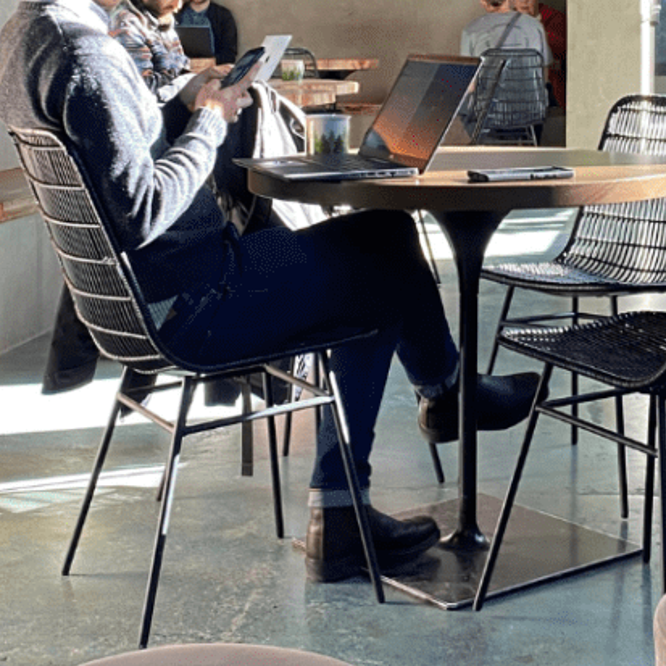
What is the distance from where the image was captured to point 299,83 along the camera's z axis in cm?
759

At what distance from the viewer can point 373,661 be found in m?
2.88

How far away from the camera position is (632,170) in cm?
334

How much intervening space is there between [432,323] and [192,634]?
0.73 meters

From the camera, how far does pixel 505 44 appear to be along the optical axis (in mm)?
10342

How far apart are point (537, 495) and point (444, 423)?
632 mm

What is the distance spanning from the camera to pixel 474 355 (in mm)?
3354

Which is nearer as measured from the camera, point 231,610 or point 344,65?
point 231,610

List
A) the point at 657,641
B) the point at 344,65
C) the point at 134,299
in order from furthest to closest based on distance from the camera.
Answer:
1. the point at 344,65
2. the point at 134,299
3. the point at 657,641

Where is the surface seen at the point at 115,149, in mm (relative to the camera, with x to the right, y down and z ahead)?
(-349, -296, 2874)

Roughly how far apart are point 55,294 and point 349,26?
6427 mm

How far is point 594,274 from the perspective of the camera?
13.7 feet

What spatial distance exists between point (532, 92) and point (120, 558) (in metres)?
6.32

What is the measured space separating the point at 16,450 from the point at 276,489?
1.06 metres

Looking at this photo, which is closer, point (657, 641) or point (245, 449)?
point (657, 641)

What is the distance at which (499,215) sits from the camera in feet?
10.5

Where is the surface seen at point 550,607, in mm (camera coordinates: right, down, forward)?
(393, 496, 3138)

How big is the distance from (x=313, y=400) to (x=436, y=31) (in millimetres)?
9106

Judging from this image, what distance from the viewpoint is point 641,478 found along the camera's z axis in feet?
13.6

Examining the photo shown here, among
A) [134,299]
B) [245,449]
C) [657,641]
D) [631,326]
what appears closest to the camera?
[657,641]

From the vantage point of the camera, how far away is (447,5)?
12.1 m

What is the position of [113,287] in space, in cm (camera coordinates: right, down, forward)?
(-37, -8, 299)
